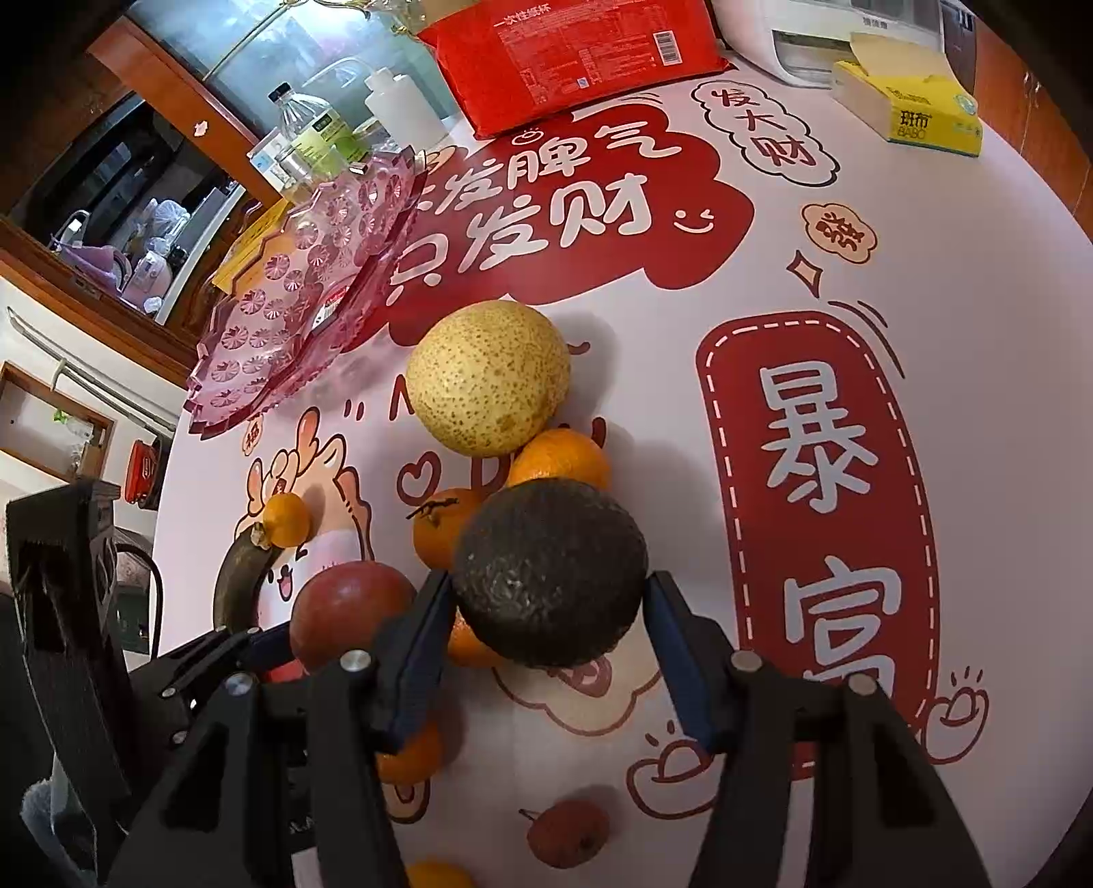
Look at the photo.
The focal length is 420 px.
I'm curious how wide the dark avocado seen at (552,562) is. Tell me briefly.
Around 2.0in across.
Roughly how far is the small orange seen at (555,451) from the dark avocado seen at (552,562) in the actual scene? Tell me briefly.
Around 2.3in.
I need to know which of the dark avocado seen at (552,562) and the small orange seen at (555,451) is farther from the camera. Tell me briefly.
Farther: the small orange
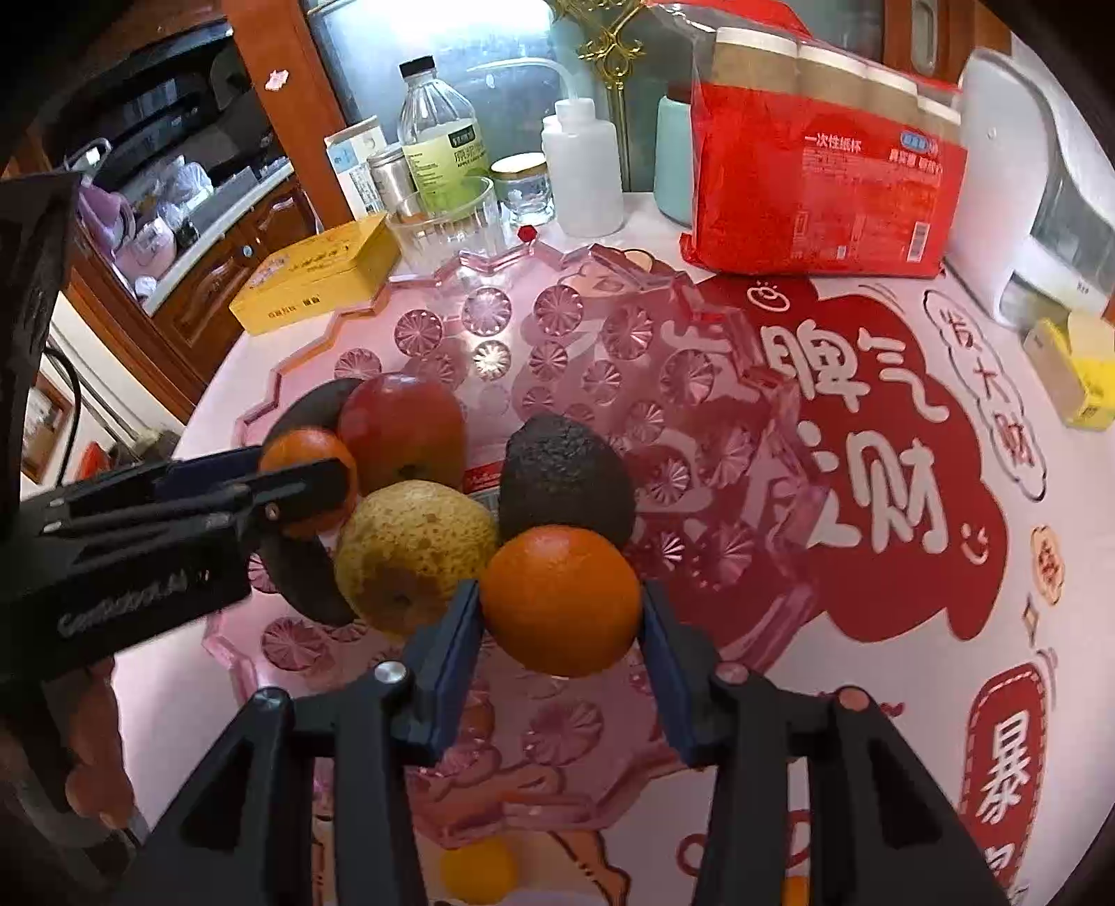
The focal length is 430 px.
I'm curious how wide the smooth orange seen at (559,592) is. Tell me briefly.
Around 1.7in across.
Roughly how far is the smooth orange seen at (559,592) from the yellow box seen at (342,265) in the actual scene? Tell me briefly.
Around 13.8in.
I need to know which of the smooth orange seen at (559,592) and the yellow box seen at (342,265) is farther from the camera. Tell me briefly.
Farther: the yellow box
